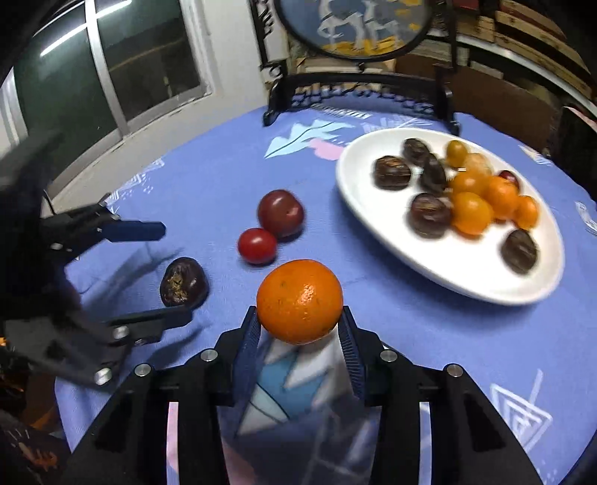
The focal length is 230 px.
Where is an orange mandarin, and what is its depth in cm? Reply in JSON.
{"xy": [299, 301], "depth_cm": 10.1}
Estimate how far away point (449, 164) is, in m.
0.23
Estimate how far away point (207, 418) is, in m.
0.05
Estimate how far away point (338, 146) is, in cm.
29.7
